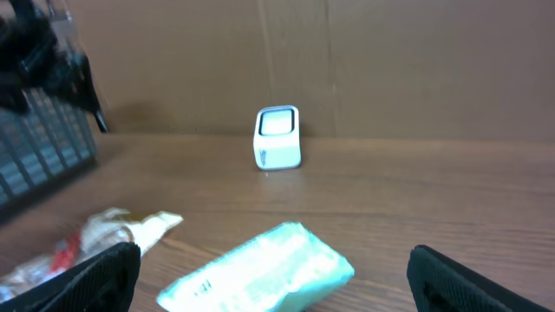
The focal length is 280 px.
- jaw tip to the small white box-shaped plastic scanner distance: 44.3cm
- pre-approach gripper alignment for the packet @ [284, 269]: right 0.6cm / down 9.0cm
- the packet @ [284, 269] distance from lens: 20.5cm
